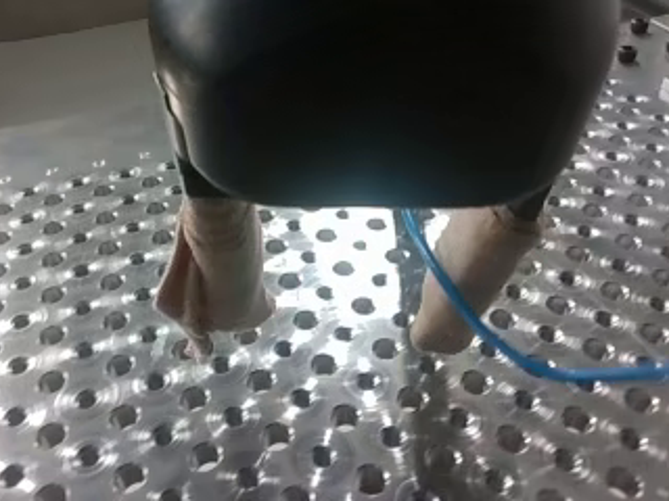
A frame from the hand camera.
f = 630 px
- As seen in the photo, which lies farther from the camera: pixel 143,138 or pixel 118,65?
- pixel 118,65
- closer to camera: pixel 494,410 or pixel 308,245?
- pixel 494,410
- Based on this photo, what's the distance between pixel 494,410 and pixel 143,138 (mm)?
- 202 mm
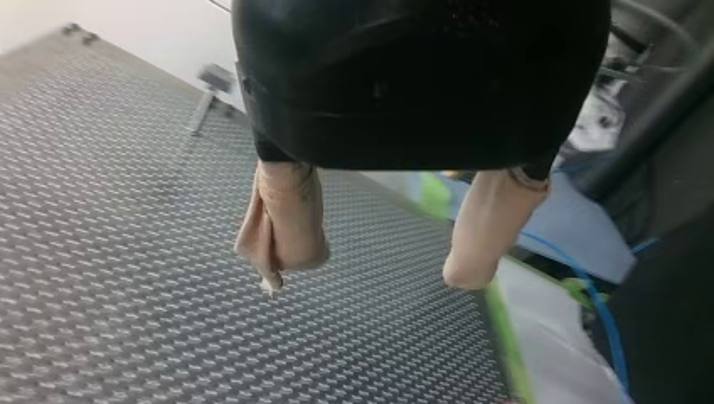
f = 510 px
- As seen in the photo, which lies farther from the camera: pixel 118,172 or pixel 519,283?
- pixel 519,283
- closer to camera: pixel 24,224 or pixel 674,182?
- pixel 24,224
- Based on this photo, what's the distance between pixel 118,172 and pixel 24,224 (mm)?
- 148 mm
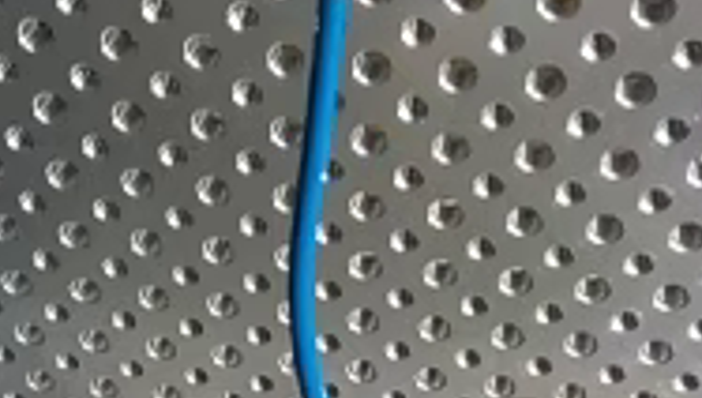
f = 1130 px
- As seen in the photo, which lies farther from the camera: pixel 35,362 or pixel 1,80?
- pixel 35,362
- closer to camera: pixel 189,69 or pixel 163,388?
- pixel 189,69
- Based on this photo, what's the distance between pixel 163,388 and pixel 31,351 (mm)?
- 40 mm
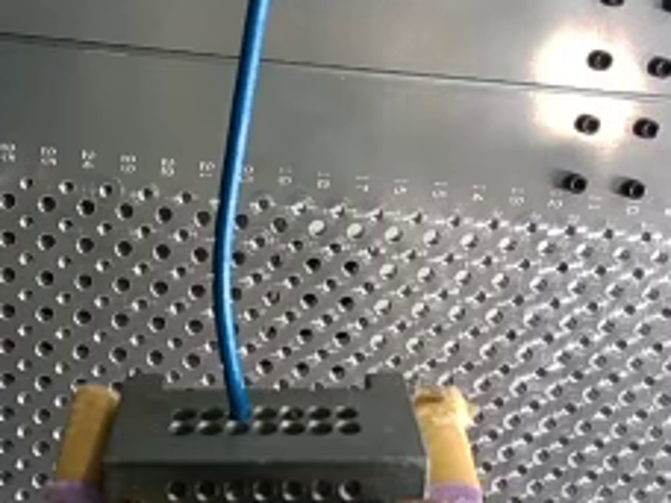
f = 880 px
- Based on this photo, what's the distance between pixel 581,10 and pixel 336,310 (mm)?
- 188 mm
